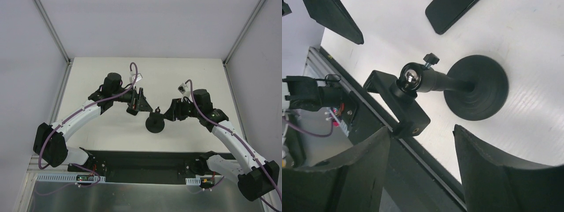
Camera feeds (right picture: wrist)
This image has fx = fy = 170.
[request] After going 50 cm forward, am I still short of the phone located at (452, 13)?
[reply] No
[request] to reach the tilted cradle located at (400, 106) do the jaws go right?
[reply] No
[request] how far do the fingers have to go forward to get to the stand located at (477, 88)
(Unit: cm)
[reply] Approximately 12.7 cm
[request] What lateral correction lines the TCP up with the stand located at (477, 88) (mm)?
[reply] Right: 90 mm
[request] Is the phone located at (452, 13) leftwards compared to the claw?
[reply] No
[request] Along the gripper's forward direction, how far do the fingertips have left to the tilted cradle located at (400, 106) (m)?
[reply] Approximately 0.015 m
